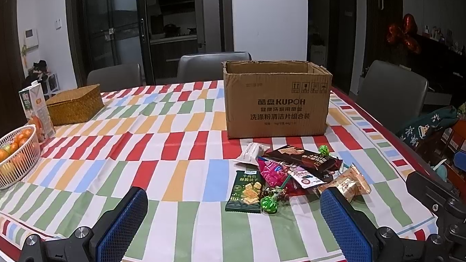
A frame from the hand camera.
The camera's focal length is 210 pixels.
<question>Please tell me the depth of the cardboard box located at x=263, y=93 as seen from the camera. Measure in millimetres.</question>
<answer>roughly 427 millimeters</answer>
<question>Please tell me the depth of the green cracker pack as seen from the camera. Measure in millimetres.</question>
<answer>roughly 341 millimeters</answer>
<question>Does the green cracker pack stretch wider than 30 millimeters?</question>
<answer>yes</answer>
